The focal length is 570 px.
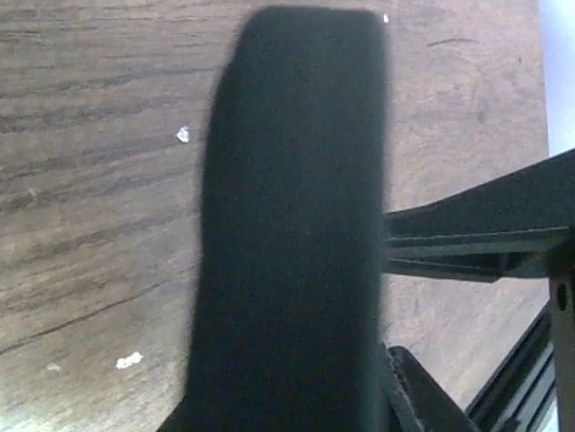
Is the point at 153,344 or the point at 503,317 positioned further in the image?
the point at 503,317

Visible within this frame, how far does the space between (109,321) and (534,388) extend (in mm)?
436

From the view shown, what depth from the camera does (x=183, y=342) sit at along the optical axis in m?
0.21

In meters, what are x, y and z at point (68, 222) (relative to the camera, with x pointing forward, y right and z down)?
(0.170, -0.065, 0.002)

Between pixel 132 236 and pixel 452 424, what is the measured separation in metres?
0.14

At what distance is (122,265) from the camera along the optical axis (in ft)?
0.61

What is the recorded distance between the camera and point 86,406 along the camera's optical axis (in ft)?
0.58

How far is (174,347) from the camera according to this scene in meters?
0.20

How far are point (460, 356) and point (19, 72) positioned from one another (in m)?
0.33

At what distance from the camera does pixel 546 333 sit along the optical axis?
52.0 cm

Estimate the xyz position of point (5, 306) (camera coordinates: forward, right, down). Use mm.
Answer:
(158, -77, 24)

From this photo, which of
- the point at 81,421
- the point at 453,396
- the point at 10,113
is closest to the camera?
the point at 10,113

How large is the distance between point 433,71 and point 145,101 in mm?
217

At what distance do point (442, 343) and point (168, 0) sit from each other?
0.892 ft

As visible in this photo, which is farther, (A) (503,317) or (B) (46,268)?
(A) (503,317)

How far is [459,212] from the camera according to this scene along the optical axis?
0.394ft

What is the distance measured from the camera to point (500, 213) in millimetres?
117

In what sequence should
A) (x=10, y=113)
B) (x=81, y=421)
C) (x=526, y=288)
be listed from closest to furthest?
(x=10, y=113) → (x=81, y=421) → (x=526, y=288)

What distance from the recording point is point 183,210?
0.20 meters

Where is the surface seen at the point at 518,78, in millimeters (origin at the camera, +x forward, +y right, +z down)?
(463, 196, -117)

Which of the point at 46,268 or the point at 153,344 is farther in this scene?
the point at 153,344

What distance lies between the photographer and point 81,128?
0.17 metres

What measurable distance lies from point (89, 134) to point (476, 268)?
0.12 meters
